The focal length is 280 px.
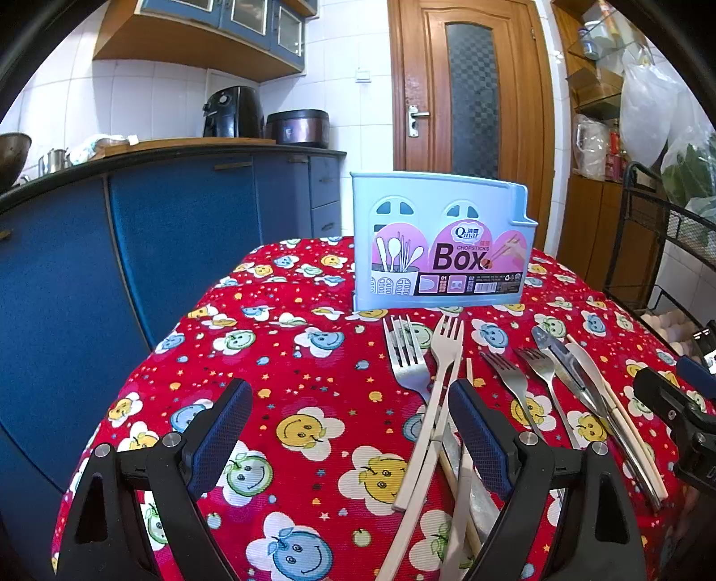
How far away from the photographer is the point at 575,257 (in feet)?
3.022

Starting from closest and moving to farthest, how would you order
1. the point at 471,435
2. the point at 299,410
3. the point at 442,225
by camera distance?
the point at 471,435, the point at 299,410, the point at 442,225

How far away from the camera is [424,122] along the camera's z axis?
1145 mm

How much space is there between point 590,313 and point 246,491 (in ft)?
1.188

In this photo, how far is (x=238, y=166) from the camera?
0.625 m

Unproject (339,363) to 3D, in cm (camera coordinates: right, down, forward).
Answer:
(-1.0, 4.2, 20.3)

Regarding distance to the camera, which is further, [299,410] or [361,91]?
[361,91]

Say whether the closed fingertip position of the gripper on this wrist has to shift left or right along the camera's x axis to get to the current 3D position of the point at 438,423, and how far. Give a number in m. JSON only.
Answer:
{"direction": "right", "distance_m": 0.050}

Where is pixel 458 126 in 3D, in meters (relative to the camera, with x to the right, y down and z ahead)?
(0.537, -0.913, 1.106)

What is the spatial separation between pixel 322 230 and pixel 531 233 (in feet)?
3.719

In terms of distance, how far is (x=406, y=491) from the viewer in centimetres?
11.0

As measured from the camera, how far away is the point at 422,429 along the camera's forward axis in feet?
0.462

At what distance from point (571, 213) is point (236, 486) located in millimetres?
1469

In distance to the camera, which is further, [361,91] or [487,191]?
[361,91]

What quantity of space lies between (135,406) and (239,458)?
4.00 inches

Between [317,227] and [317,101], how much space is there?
2.551 ft

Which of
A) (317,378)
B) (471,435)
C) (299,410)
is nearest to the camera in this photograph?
(471,435)

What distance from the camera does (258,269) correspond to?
1.289 ft

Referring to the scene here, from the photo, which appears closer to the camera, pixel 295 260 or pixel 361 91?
pixel 295 260

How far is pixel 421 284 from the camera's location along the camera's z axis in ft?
0.830

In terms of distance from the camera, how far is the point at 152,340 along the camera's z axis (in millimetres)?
467

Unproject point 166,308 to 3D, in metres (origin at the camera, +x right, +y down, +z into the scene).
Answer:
(-0.399, 0.004, 0.495)

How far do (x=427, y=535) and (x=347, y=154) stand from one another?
61.14 inches

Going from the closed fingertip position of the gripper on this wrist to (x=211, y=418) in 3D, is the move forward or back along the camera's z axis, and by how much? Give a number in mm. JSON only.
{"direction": "back", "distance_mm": 53}

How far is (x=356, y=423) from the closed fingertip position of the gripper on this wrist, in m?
0.043

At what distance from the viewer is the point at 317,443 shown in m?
0.141

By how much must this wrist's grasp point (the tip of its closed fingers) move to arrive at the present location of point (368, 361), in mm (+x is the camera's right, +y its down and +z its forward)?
(12, 7, 73)
